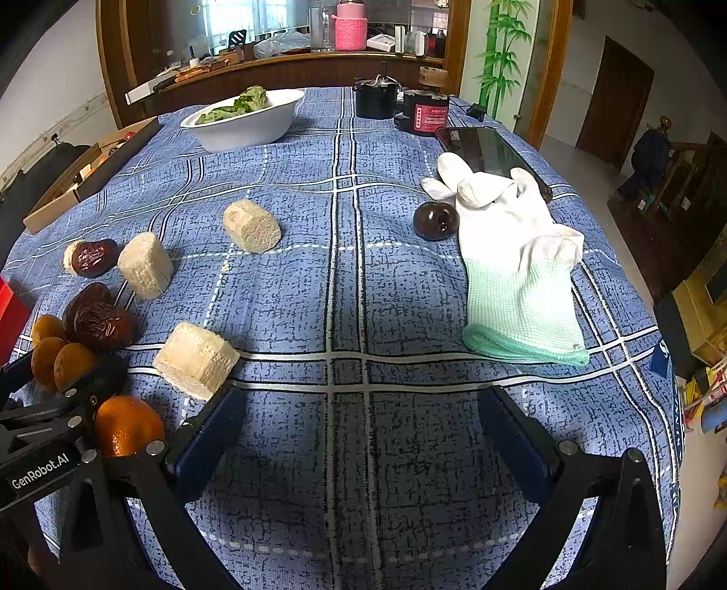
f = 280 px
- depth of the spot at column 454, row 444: 9.5 centimeters
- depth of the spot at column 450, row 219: 15.2 centimeters
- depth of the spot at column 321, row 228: 16.8 centimeters
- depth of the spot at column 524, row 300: 12.6 centimeters
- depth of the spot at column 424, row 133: 28.1 centimeters
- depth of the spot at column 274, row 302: 13.8 centimeters
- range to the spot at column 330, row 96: 38.0 centimeters
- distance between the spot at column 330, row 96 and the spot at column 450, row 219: 39.9 centimeters
